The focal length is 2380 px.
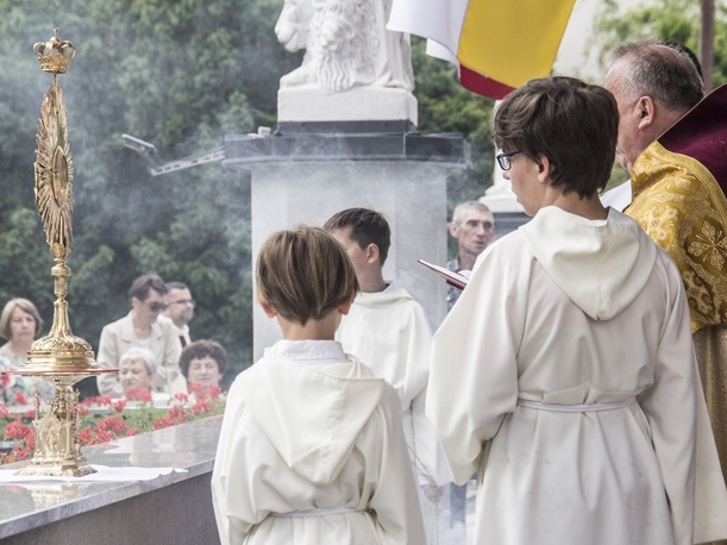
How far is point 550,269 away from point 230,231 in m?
36.8

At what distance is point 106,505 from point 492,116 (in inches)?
62.0

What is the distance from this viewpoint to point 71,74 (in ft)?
138

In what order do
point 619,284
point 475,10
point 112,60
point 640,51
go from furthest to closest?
1. point 112,60
2. point 475,10
3. point 640,51
4. point 619,284

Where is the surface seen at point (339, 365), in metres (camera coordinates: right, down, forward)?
(-0.05, 0.20, 5.08)

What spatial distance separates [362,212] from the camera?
823 centimetres

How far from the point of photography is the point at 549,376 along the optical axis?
16.2 feet

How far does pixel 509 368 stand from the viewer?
4897 mm

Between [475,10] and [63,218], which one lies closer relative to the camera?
[63,218]

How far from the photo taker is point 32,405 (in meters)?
13.1

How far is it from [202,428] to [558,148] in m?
4.28

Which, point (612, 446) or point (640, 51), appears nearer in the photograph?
point (612, 446)

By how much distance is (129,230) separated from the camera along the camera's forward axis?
41.1 m

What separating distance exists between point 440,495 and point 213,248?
3111 cm

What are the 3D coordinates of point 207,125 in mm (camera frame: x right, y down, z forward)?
(-2768, -2610, 42296)

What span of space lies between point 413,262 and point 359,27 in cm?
130

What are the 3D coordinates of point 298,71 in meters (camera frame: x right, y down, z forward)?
(-0.35, -1.08, 12.88)

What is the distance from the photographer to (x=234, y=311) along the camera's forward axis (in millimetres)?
39020

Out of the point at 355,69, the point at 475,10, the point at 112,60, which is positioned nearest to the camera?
the point at 475,10

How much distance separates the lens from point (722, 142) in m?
5.96

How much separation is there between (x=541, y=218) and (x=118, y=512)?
1.84m

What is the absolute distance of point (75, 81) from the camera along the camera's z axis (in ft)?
136

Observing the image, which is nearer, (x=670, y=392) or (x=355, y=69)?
(x=670, y=392)
